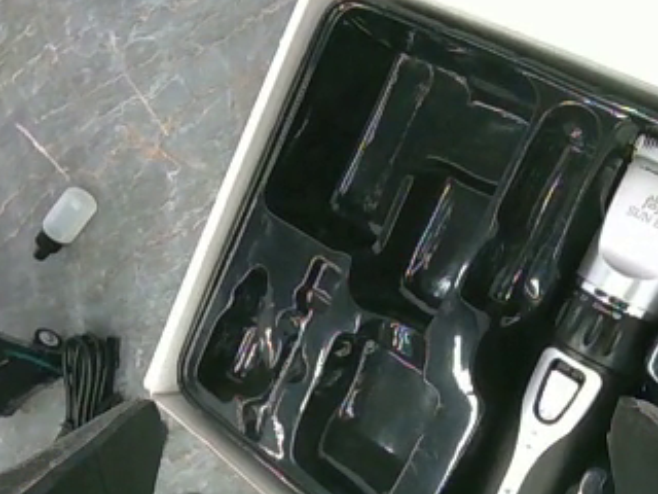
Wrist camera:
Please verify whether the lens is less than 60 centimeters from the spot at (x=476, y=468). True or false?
True.
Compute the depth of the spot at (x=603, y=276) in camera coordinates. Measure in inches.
10.6 inches, roughly.
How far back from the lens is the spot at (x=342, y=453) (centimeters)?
32.5 centimeters from the camera.
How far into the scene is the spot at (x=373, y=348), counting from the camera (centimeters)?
Roughly 32.2 centimeters from the viewpoint.
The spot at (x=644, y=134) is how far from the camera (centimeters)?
That's 27.8 centimeters.
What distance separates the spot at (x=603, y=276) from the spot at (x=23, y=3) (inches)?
I'd say 17.7 inches.
